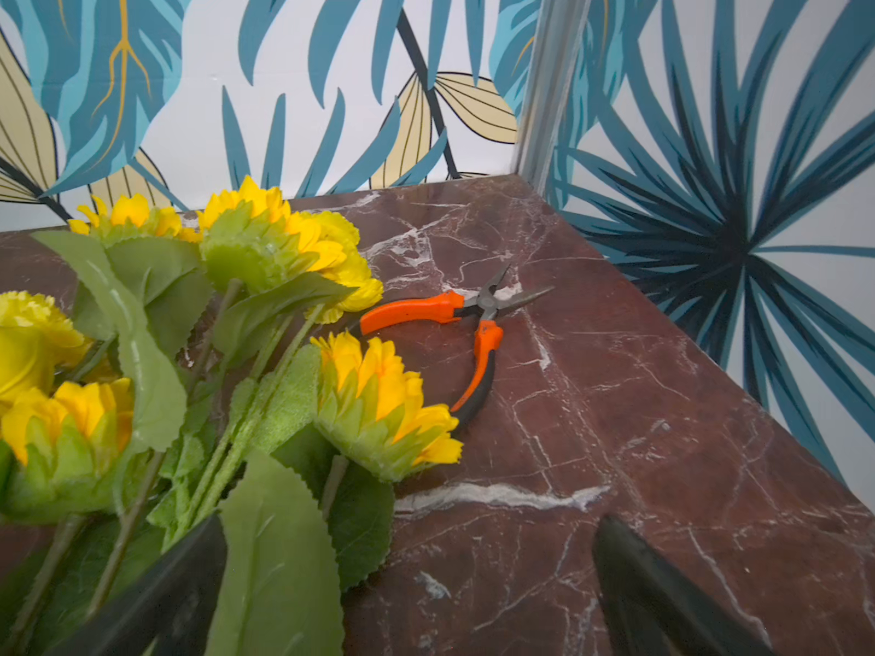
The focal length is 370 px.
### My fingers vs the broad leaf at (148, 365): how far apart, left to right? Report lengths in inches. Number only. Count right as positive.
-4.0

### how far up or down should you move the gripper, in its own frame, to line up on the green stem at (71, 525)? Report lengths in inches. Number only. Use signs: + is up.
-2.0

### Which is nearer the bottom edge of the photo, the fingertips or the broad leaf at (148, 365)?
the fingertips

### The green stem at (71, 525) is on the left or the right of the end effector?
left

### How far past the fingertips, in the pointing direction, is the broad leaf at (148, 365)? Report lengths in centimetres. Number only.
5.9

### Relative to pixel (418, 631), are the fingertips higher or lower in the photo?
higher

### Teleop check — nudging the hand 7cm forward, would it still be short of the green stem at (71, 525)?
no

